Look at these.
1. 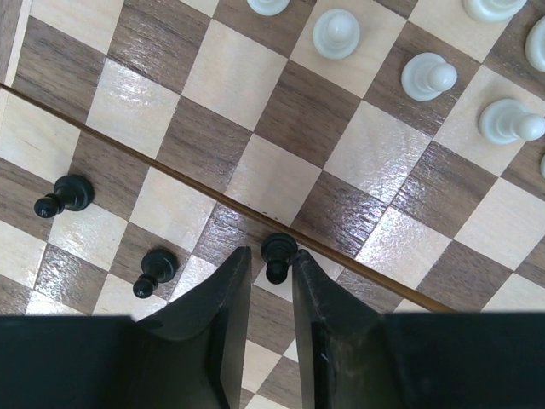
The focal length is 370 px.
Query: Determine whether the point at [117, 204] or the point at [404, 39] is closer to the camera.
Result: the point at [404, 39]
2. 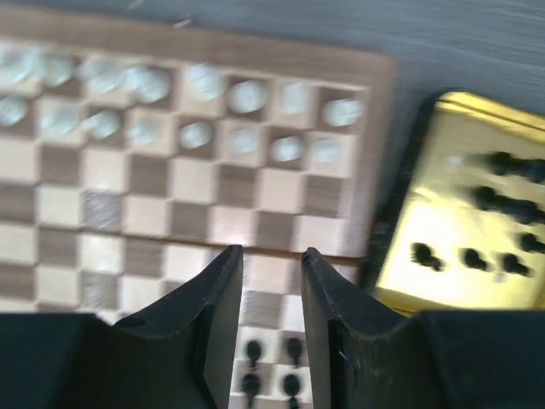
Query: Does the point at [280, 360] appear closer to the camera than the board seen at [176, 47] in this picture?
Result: nope
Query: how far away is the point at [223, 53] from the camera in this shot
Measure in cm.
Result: 24.5 centimetres
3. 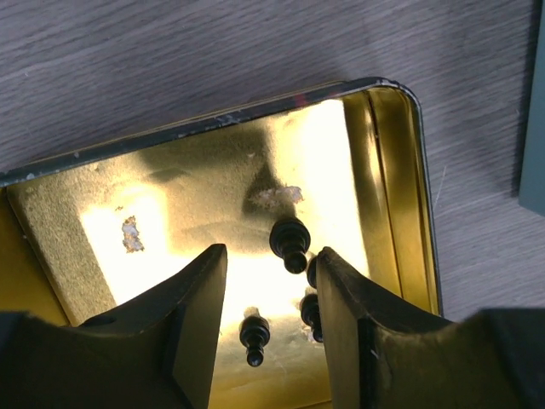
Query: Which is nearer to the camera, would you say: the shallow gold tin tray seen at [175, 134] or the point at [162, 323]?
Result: the point at [162, 323]
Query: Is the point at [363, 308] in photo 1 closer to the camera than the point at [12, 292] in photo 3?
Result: yep
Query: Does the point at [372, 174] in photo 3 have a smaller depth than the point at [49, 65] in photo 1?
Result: nope
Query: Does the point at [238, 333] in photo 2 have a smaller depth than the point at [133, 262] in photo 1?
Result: nope
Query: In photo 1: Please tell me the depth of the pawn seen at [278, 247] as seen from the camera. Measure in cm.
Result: 15.0 centimetres
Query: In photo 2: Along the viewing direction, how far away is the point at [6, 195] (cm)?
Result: 25.7 centimetres
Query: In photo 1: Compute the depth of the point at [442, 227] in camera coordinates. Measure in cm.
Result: 14.9 centimetres
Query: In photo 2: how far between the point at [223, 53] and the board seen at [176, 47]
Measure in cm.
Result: 3.1 centimetres
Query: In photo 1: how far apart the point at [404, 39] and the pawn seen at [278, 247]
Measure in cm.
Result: 8.9 centimetres
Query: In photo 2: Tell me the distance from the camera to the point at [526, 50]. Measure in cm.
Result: 27.3 centimetres
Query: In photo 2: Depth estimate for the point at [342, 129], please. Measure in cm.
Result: 25.5 centimetres
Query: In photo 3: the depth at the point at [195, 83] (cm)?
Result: 16.0 centimetres
